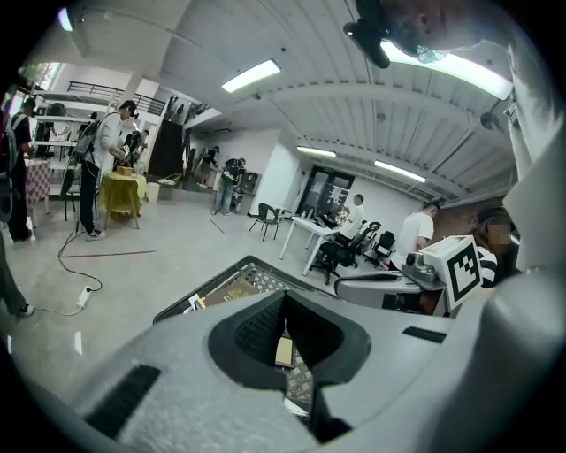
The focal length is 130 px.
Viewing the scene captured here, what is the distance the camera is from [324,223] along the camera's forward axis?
2325 millimetres

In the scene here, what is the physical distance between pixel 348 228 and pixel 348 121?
2144 mm

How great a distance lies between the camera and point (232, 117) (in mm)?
3344

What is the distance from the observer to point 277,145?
3568 millimetres

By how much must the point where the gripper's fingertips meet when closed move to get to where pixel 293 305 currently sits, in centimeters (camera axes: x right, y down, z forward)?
(0.0, 0.9, -1.9)

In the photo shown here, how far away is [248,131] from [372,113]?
3926mm

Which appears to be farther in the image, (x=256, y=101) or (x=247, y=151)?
(x=247, y=151)

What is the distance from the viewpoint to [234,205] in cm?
390.3

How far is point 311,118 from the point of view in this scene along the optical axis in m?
2.50

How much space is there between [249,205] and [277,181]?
118.3 cm

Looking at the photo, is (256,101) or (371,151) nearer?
(256,101)

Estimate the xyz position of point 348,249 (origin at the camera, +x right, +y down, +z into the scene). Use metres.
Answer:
(1.080, 0.409, 2.005)

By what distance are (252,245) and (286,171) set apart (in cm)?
302.6

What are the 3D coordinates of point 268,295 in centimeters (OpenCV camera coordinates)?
(-1.1, 5.5, 9.5)

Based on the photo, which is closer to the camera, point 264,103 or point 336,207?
point 264,103

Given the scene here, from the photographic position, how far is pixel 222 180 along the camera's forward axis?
3050 millimetres

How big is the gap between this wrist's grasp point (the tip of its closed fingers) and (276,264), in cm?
199.6

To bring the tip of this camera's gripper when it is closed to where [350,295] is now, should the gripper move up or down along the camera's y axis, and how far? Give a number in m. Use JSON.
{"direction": "down", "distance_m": 0.034}

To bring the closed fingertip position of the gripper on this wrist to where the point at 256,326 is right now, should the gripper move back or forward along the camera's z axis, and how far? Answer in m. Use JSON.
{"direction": "back", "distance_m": 0.040}

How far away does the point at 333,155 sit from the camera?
10.034 ft

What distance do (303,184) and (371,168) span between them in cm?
255.5

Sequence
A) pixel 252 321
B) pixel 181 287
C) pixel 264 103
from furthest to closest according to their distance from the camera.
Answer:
1. pixel 264 103
2. pixel 181 287
3. pixel 252 321

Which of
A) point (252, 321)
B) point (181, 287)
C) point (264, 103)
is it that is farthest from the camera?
point (264, 103)

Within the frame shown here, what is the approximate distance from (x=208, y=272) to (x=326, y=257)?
1938mm

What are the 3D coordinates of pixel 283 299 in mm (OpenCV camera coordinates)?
(1, 61, 98)

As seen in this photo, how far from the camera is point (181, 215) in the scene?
2.31 m

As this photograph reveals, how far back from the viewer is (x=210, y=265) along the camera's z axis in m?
1.43
